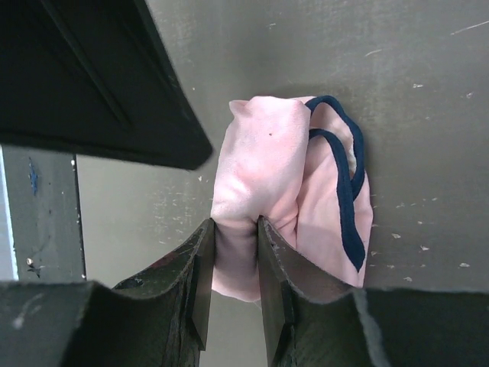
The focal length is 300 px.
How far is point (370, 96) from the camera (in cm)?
13.4
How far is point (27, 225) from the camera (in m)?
0.30
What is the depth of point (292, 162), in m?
0.13
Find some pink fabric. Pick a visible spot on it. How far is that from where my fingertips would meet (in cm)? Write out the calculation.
Where the fingertips would meet: pixel (236, 226), depth ~ 14.9 cm
Pink fabric: pixel (279, 176), depth ~ 13.4 cm
Forward = object depth - fingertip depth = 13.4 - 14.9 = -1.5 cm
Right of the fingertips ~ 1.9 cm
Down from the fingertips ~ -2.5 cm
Straight-line distance = sqrt(forward**2 + right**2 + down**2) = sqrt((-1.5)**2 + 1.9**2 + (-2.5)**2) = 3.5 cm
